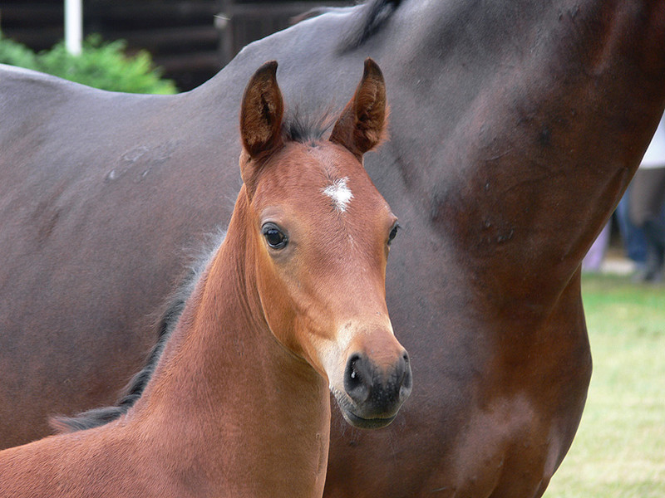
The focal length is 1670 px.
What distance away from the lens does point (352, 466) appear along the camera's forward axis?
15.0ft

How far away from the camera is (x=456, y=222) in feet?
15.6

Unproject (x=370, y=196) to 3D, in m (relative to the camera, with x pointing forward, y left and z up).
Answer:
(3.93, -0.09, 0.12)

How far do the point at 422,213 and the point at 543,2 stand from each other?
27.4 inches

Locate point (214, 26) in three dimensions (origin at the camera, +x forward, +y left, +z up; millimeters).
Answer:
(22375, 1577, 2993)

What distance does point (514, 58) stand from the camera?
4.80 m

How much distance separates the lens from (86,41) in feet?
57.9

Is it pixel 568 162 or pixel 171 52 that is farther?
pixel 171 52

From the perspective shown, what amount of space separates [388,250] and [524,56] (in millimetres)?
989

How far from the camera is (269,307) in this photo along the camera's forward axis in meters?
3.99

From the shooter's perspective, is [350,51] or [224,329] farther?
[350,51]

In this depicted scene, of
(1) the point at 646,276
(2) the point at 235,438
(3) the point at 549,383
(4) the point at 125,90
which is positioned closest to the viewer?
(2) the point at 235,438

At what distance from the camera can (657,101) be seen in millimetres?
4672

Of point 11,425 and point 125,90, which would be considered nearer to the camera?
point 11,425

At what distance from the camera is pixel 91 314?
16.9 ft

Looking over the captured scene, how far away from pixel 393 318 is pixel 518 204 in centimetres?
48

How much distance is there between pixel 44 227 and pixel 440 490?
178 cm

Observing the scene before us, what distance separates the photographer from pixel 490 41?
16.0 ft

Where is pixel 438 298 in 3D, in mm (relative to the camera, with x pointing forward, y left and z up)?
(4676, -297, -139)

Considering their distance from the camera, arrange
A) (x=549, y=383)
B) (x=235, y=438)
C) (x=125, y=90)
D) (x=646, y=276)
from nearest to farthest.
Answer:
(x=235, y=438), (x=549, y=383), (x=125, y=90), (x=646, y=276)

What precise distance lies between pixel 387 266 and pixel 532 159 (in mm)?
505

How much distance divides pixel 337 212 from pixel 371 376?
0.54m

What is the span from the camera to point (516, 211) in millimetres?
4707
